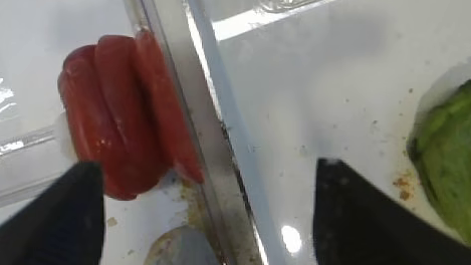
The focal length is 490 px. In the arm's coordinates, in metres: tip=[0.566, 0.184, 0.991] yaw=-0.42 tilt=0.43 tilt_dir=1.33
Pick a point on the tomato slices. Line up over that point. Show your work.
Tomato slices: at (130, 119)
Where the gripper would land: (227, 143)
Offset right in the image ≈ -0.045 m
Offset up in the image ≈ 0.015 m
Image right, in the arm's axes = (cos(yaw), sin(yaw)) = (cos(-0.42), sin(-0.42)) = (0.913, -0.408)
Image up, in the arm's axes = (-sin(yaw), cos(yaw)) = (0.408, 0.913)
Move = offset right × image right + offset up × image up = -0.045 × (0.913, -0.408) + 0.015 × (0.408, 0.913) = (-0.035, 0.032) m
New position = tip + move = (0.566, 0.184) + (-0.035, 0.032) = (0.531, 0.216) m
Length of the move = √((-0.035)² + 0.032²) = 0.047 m
Already lined up (within 0.02 m)? 0.047 ≥ 0.02, so no
